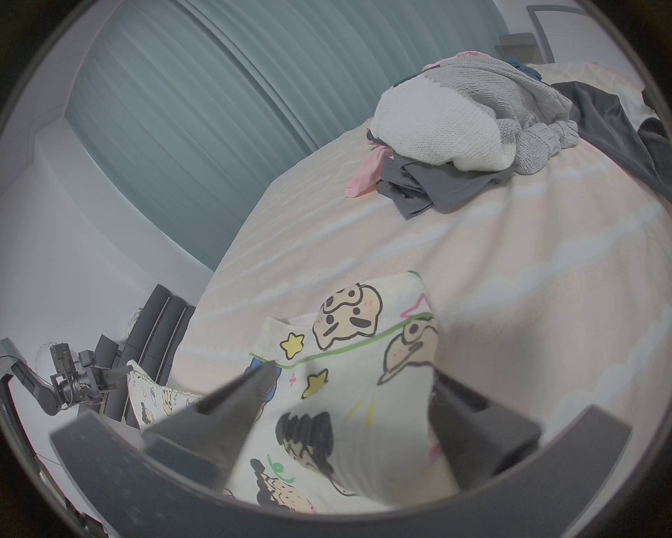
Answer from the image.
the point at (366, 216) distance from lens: 21 cm
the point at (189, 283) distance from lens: 151 cm
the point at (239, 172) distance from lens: 114 cm
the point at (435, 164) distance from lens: 13 cm
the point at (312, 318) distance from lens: 16 cm
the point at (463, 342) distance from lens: 8 cm
